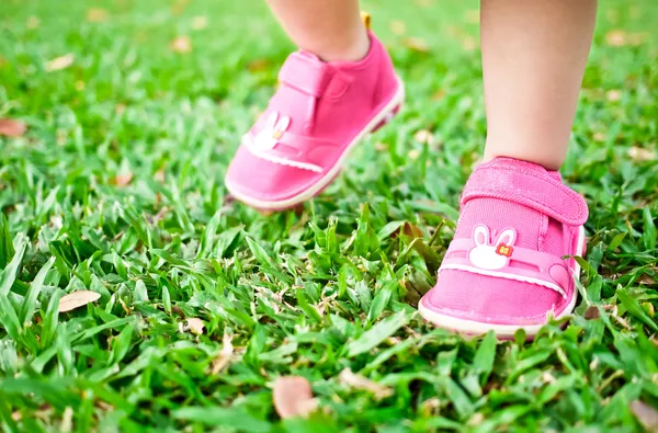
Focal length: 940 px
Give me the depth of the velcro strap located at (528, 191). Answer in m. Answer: 0.404 m
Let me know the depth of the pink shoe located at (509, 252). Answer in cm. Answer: 39.5 cm
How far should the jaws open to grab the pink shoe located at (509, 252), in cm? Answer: 5.5 cm
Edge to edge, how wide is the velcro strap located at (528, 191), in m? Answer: 0.017 m
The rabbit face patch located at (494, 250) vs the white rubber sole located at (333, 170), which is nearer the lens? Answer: the rabbit face patch
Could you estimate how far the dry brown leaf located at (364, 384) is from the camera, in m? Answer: 0.363 m
